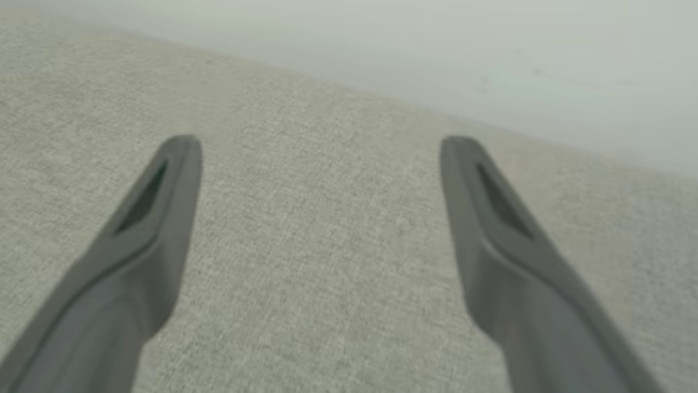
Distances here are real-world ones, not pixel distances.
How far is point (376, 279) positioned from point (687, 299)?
5.43 inches

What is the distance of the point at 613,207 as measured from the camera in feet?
1.076

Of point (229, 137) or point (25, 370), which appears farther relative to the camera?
point (229, 137)

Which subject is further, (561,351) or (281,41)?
(281,41)

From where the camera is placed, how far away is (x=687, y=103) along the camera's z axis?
48.9cm

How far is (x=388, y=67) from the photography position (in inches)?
22.06

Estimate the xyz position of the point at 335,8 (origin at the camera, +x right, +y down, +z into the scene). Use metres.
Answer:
(-0.013, -0.174, 0.540)

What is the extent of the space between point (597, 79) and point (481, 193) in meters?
0.461

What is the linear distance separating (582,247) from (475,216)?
22.9cm

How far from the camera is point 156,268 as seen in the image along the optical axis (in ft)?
0.272

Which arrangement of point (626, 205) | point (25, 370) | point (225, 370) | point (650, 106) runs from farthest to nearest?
point (650, 106), point (626, 205), point (225, 370), point (25, 370)

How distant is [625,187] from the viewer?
0.347 meters

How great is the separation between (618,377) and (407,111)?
1.091ft

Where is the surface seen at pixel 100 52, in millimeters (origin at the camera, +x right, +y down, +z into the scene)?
(-179, -103, 414)

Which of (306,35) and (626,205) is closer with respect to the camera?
(626,205)

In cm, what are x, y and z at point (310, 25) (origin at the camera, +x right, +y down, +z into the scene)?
(-3.7, -16.4, 56.0)

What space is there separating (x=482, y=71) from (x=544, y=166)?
0.656 feet

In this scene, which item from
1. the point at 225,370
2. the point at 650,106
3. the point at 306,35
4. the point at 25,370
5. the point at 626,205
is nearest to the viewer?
the point at 25,370

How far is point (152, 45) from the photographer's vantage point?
1.428ft

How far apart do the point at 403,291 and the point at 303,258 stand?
4.5 centimetres

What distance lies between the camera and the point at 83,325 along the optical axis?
0.072 m

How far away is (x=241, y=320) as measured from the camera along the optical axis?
0.794ft

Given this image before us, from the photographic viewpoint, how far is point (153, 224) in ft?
0.280
